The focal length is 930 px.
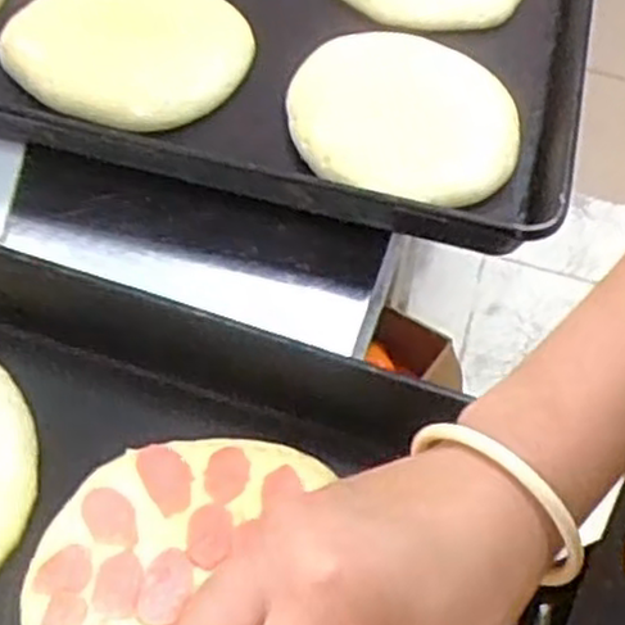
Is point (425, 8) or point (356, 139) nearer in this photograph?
point (356, 139)

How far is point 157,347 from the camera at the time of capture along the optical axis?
0.460 m

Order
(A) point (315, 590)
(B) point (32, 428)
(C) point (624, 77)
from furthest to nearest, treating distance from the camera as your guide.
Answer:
(C) point (624, 77) > (B) point (32, 428) > (A) point (315, 590)

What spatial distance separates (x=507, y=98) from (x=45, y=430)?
343 millimetres

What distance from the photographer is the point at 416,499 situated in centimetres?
25.4

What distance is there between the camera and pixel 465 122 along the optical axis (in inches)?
22.55

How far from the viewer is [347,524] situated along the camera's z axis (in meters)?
0.243

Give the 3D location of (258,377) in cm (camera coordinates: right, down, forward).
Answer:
(-2.5, 3.1, 45.0)

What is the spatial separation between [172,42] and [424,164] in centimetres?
17.8

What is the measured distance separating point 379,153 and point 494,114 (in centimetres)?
7.8

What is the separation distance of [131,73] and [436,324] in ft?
3.431

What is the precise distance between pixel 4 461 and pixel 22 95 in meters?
0.240

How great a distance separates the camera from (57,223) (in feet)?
1.791

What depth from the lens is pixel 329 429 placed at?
44.9 cm

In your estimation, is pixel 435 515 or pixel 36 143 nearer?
pixel 435 515

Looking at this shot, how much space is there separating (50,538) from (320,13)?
1.268 feet

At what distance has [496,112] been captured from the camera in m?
0.571

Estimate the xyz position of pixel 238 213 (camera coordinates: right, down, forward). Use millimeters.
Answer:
(-42, -57, 536)

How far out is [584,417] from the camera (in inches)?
10.67

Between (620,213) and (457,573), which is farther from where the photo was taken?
(620,213)

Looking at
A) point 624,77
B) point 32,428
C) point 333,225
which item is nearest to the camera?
point 32,428

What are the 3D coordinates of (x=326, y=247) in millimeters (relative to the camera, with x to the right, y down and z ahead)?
(8, -38, 533)

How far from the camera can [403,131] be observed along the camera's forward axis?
57.2 cm
